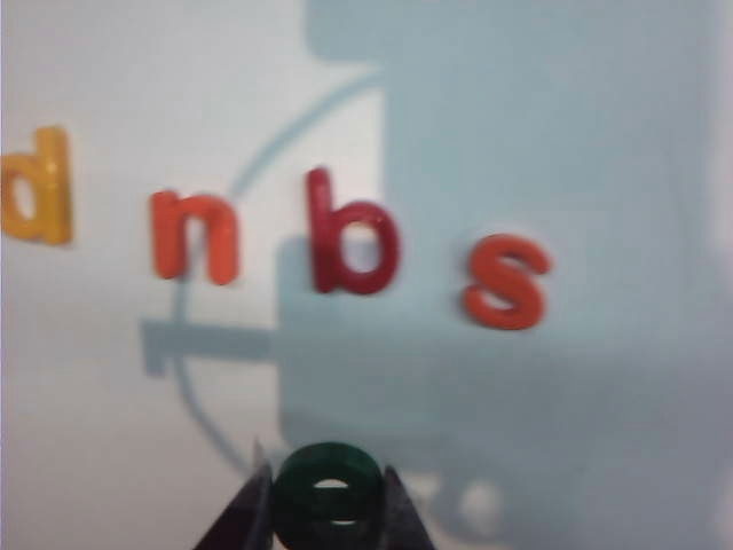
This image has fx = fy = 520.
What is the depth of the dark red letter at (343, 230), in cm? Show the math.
True size: about 2.1 cm
Edges: (312, 233), (395, 227)
Size in the image = sqrt((395 - 312)^2 + (233 - 227)^2) = 83 px
Depth = focal length * true size / size in the image = 520 * 2.1 / 83 = 13.2 cm
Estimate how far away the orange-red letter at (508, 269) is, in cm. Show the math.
True size: about 2.3 cm
Edges: (498, 327), (515, 236)
Size in the image = sqrt((515 - 498)^2 + (327 - 236)^2) = 93 px
Depth = focal length * true size / size in the image = 520 * 2.3 / 93 = 12.9 cm
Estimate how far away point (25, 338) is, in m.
0.161
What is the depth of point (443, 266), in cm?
13.4
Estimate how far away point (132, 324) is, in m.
0.154
